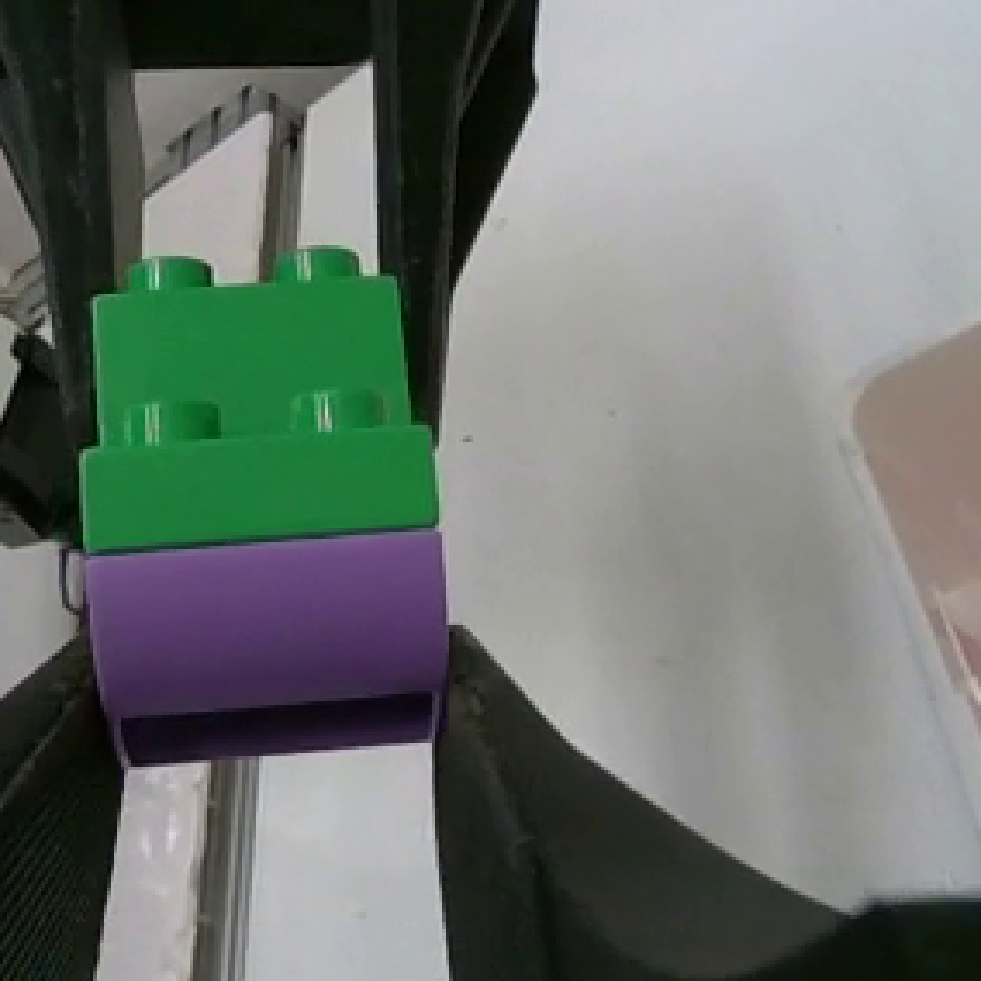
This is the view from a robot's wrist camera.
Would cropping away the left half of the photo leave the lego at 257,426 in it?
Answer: No.
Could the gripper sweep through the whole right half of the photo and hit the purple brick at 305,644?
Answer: No.
